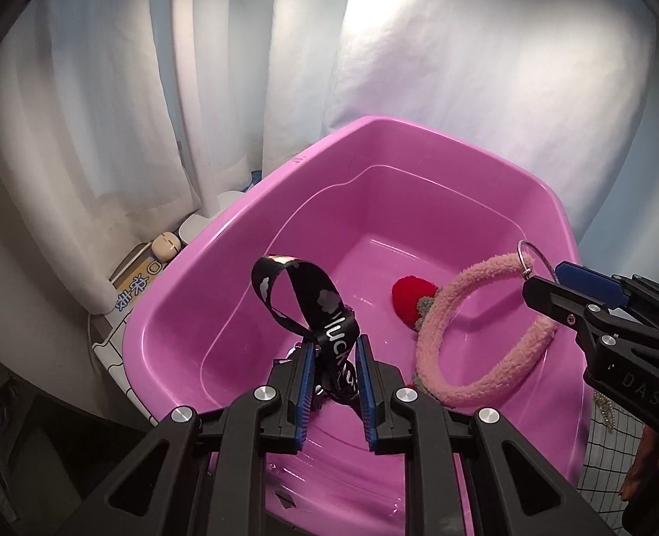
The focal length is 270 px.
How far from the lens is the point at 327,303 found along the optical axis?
11.6 cm

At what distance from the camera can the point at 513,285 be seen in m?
0.257

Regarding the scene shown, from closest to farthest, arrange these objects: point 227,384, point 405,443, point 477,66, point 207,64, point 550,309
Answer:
point 405,443 → point 550,309 → point 227,384 → point 477,66 → point 207,64

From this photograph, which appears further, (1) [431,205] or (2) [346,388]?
(1) [431,205]

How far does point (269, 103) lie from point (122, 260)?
0.351 m

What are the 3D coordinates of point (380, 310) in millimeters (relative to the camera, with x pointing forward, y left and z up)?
(339, -64, -53)

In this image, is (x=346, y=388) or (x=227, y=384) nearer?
(x=346, y=388)

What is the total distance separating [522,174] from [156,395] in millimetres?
375

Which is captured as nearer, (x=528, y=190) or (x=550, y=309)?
(x=550, y=309)

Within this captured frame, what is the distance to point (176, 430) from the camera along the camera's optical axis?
56 millimetres

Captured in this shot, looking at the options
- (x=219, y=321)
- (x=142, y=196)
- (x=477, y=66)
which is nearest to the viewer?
(x=219, y=321)

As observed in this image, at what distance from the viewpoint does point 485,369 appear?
0.235 m

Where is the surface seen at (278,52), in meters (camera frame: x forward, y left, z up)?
(0.280, 0.071, 0.294)

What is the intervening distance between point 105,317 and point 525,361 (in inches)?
20.05

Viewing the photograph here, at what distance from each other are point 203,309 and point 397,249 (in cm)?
31.1

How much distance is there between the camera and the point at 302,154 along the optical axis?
213 millimetres

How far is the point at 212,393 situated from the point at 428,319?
221 mm

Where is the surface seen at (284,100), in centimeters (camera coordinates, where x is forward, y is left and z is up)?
(34.7, 6.8, 24.9)

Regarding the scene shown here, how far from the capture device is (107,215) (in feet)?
1.024

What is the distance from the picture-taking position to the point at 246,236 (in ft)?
0.572

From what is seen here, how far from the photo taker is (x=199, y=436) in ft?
0.200

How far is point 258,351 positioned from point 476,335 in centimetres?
25.9

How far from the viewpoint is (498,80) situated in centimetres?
23.0
